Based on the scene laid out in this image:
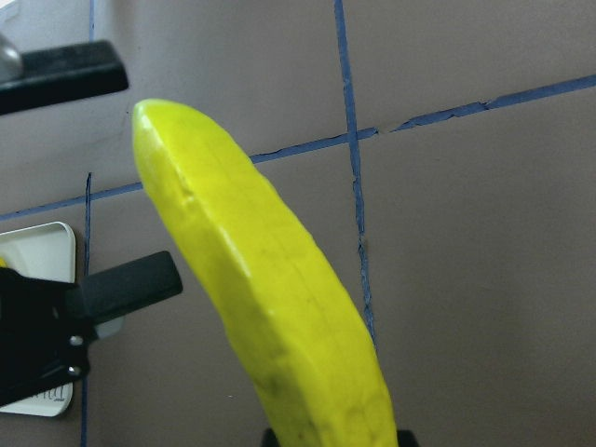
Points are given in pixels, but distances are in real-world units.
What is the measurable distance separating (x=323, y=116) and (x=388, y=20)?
0.387 ft

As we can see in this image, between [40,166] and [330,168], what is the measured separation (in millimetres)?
494

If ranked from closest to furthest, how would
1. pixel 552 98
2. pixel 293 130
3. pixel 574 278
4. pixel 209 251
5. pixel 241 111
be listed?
pixel 209 251 < pixel 574 278 < pixel 552 98 < pixel 293 130 < pixel 241 111

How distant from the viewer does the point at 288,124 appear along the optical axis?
48.6cm

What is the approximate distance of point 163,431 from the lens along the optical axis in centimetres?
50.8

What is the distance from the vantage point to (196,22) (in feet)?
1.866

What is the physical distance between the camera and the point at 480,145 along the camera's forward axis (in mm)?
392

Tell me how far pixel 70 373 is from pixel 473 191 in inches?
13.51

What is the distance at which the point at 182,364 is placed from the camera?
50.9 centimetres

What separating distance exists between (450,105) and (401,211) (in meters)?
0.110

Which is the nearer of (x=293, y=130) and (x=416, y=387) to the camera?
(x=416, y=387)

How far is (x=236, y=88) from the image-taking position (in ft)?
1.725

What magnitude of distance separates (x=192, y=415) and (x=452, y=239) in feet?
1.141

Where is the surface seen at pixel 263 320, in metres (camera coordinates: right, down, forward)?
(-0.010, 0.027, 0.116)

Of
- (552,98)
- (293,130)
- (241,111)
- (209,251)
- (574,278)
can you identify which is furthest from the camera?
(241,111)

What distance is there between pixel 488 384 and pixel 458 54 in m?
0.302

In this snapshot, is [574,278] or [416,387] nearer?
[574,278]

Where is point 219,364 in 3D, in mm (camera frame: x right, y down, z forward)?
(-90, 161, 486)

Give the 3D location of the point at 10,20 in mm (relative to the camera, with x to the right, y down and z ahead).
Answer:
(-523, -367, 775)

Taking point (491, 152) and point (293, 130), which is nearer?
point (491, 152)

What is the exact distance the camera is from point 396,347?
1.320 feet

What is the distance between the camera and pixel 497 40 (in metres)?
0.397

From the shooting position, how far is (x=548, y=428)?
342mm
